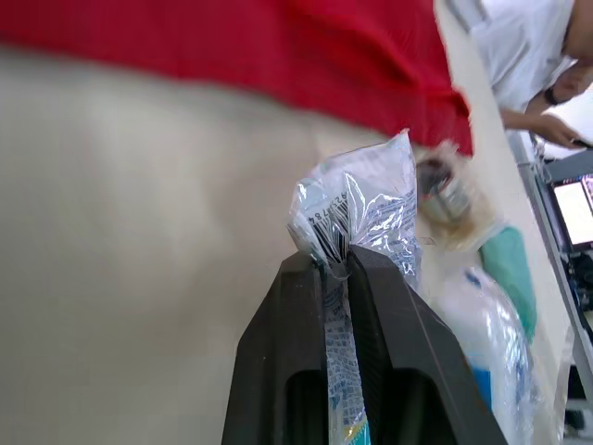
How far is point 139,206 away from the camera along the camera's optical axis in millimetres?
89

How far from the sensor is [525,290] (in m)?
0.299

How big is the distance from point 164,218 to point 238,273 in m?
0.026

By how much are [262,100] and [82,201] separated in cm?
7.6

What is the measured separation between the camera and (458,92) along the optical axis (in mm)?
320

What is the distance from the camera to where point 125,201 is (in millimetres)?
87

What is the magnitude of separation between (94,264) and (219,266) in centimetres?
3.1

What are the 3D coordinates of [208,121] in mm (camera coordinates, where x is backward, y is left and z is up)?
(-112, 27, 31)

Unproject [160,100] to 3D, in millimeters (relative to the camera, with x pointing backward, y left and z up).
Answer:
(-101, 38, 34)

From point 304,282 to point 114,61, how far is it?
76 mm

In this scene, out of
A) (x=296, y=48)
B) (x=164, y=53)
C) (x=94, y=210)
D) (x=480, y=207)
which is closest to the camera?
(x=94, y=210)

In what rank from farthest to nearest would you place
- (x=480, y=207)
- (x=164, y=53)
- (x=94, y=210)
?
(x=480, y=207) > (x=164, y=53) > (x=94, y=210)

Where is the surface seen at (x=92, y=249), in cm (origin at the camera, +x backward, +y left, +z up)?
(-8.0, 4.6, -0.6)

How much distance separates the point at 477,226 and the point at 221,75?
190 millimetres

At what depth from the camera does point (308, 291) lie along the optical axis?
0.073m

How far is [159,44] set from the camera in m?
0.103

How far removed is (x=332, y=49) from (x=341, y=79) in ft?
0.046

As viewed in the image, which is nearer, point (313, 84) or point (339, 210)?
point (339, 210)

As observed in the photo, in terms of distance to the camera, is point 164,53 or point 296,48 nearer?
point 164,53

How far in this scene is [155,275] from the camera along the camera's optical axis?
87 mm

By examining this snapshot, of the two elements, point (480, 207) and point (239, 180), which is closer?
point (239, 180)

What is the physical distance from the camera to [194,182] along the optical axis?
102 millimetres

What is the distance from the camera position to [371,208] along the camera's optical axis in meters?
0.101
